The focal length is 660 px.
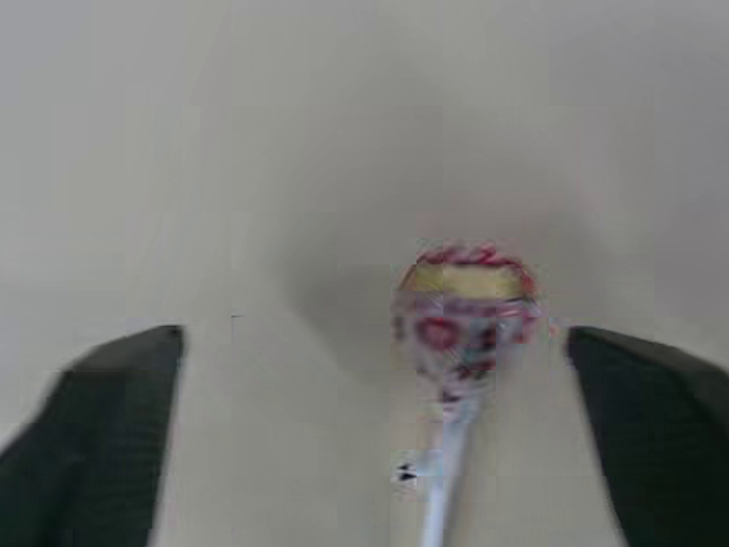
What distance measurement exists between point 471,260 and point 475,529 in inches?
2.09

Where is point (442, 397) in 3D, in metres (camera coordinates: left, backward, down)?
(-0.014, -0.120, 0.023)

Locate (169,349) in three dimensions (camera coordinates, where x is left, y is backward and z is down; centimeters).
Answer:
(2.8, -9.1, 1.1)

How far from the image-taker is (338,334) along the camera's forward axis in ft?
0.403

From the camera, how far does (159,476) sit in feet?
0.286

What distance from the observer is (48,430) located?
6.7cm

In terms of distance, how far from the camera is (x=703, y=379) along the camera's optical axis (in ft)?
0.247

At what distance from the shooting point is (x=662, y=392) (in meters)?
0.079

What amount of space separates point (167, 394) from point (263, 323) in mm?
34

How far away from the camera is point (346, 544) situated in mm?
127

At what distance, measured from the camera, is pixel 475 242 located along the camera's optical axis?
12.2 centimetres

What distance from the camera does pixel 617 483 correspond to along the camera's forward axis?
0.087m

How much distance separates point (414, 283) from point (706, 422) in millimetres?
55

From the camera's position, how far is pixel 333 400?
124mm

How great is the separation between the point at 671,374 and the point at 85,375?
68mm

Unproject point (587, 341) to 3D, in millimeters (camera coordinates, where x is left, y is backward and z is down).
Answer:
(-33, -98, 10)
